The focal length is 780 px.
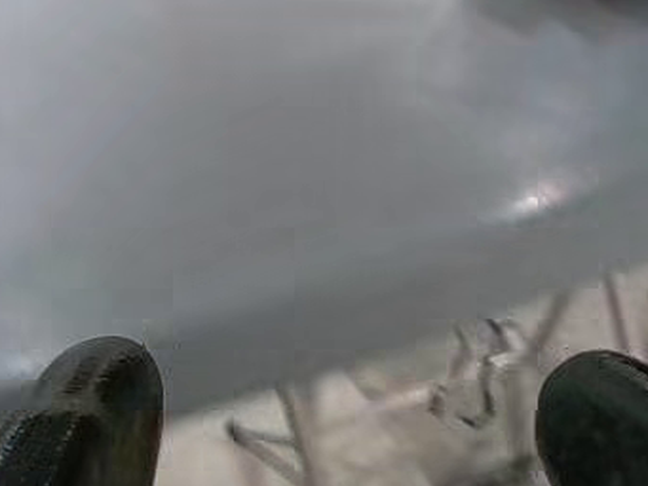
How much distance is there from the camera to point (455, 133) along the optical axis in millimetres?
324

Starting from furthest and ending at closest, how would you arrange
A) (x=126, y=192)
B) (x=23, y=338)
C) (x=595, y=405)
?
(x=126, y=192) > (x=23, y=338) > (x=595, y=405)

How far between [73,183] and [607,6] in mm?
285

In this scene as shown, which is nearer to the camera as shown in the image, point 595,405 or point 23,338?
point 595,405

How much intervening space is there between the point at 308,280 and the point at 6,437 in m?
0.183

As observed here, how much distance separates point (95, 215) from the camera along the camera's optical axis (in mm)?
317

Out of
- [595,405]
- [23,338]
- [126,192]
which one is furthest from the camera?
[126,192]

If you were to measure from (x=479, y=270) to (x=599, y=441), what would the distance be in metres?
0.166

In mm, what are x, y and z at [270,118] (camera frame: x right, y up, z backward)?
(-26, 58, -371)

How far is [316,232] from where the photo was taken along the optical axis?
27.7 centimetres

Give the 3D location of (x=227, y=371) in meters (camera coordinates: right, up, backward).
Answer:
(-0.031, -0.041, -0.241)

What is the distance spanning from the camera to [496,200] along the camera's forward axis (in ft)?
0.909

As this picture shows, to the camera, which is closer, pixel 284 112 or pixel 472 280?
pixel 472 280

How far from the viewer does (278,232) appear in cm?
28.1

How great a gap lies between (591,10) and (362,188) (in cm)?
20.1

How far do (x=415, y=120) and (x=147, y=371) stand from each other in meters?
0.255

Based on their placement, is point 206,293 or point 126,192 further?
point 126,192

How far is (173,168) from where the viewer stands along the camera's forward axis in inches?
13.52

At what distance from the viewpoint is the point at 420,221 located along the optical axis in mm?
272

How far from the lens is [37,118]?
42.9 centimetres

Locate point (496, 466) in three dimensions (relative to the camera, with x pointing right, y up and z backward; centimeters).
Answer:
(24.5, -31.8, -108.4)

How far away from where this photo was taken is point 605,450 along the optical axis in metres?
0.088

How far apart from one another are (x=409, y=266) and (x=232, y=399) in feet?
0.234
